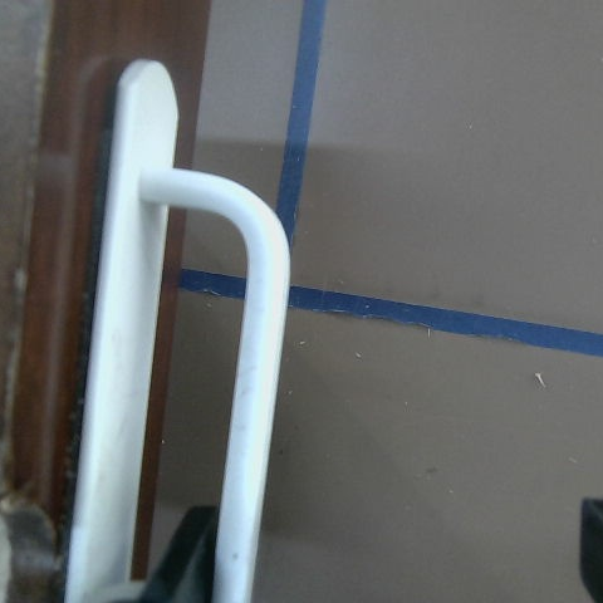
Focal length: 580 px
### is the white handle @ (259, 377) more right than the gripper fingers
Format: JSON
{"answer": false}

